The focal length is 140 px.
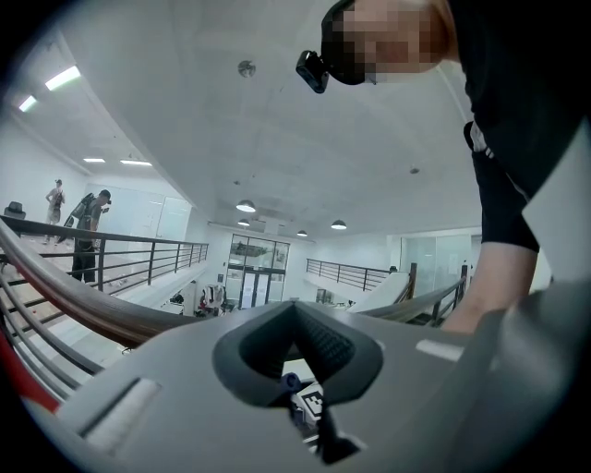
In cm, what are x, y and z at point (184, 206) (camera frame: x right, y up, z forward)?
(-338.8, 89.7, 363.1)

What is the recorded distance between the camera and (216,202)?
593.7 centimetres

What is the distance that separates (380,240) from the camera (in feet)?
14.92

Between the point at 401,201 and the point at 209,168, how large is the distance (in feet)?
19.35

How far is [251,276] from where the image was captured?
7.29 metres

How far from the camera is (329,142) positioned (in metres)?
2.56

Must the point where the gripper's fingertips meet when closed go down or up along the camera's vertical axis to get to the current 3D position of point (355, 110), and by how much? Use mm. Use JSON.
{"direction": "up", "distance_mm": 2088}

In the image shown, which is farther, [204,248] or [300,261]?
[300,261]

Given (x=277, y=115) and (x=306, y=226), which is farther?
(x=306, y=226)

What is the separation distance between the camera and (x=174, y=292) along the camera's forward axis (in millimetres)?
2518

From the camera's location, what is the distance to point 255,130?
2.44 meters

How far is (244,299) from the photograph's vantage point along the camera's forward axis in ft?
22.89

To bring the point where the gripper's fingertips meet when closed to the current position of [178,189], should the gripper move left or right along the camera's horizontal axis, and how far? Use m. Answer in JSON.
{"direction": "left", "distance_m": 2.453}

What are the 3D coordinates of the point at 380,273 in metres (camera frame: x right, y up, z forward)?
(2.904, -1.288, 4.150)

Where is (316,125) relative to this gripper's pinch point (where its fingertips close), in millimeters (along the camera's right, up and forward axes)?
(405, 2101, 2073)

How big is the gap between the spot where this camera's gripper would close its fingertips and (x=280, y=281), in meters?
8.40

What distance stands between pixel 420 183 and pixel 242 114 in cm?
451.3

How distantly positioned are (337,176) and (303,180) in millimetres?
1028

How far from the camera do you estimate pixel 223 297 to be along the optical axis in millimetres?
6119

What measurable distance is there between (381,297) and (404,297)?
1120 millimetres

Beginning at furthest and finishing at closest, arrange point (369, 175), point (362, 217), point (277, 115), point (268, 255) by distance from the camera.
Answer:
1. point (268, 255)
2. point (362, 217)
3. point (369, 175)
4. point (277, 115)

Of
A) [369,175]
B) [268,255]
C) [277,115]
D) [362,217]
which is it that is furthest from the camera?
[268,255]

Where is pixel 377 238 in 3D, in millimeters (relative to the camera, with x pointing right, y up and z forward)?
(3073, -125, 4720)

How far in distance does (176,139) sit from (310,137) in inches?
97.01

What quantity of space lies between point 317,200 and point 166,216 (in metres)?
5.13

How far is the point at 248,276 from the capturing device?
7225 mm

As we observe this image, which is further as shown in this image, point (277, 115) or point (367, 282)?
point (367, 282)
